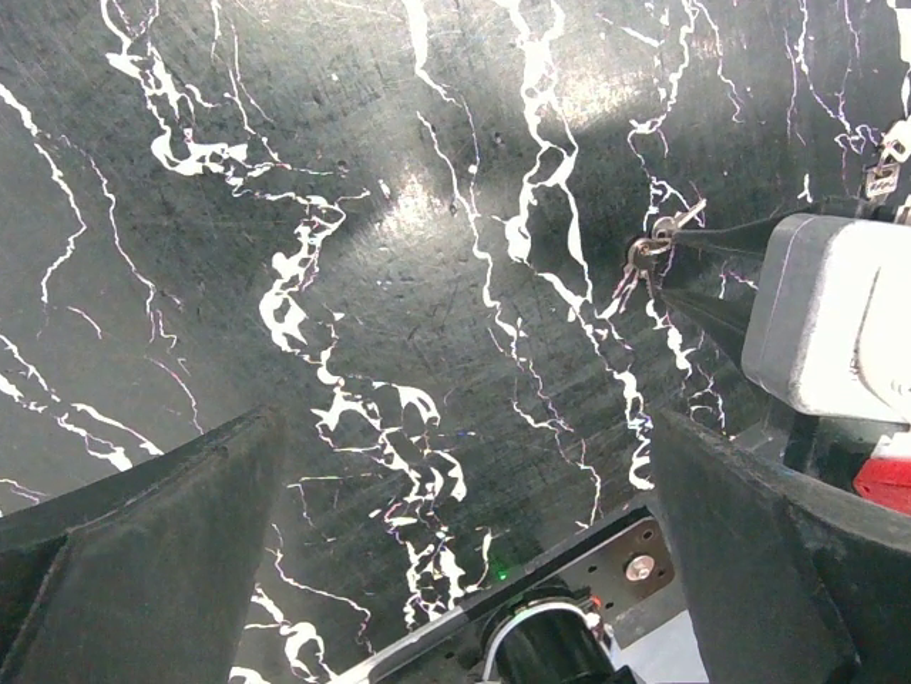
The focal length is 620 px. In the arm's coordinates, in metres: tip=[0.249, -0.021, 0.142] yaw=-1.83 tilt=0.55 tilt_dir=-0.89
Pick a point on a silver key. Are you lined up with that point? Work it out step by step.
Silver key: pixel (900, 143)
Going straight down, the gripper lands at: (365, 269)
Gap right in the image ≈ 0.284 m
Gap up in the image ≈ 0.042 m
Image right, in the arm's axes = (cos(yaw), sin(yaw)) = (cos(-1.83), sin(-1.83)) = (-0.256, -0.967)
Image up, in the arm's axes = (-sin(yaw), cos(yaw)) = (0.967, -0.256)
Move = gap right × image right + gap up × image up = 0.284 × (-0.256, -0.967) + 0.042 × (0.967, -0.256) = (-0.032, -0.285) m
New position = tip + move = (0.249, -0.021) + (-0.032, -0.285) = (0.217, -0.306) m
Distance to move = √((-0.032)² + (-0.285)²) = 0.287 m
Lined up (within 0.02 m)? 0.287 ≥ 0.02, so no
